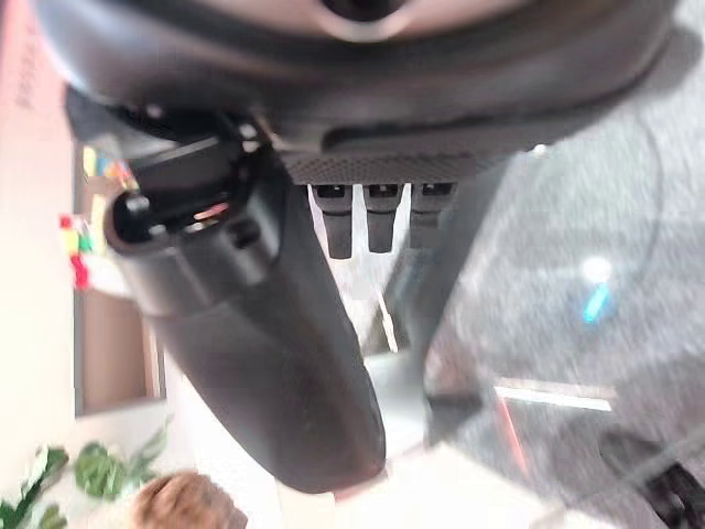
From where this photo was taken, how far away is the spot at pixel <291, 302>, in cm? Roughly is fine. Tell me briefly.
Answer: The camera is separated from the spot at pixel <291, 302> by 7 cm.
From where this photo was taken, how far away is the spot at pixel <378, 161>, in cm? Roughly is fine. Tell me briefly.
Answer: The camera is separated from the spot at pixel <378, 161> by 7 cm.
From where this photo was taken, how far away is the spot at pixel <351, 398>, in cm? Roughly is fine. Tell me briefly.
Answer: The camera is separated from the spot at pixel <351, 398> by 9 cm.
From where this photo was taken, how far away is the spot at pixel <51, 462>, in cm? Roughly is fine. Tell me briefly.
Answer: The camera is separated from the spot at pixel <51, 462> by 99 cm.
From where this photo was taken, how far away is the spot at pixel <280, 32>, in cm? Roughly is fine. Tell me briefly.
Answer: The camera is separated from the spot at pixel <280, 32> by 4 cm.
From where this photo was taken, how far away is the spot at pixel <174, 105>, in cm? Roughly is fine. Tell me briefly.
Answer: The camera is separated from the spot at pixel <174, 105> by 5 cm.
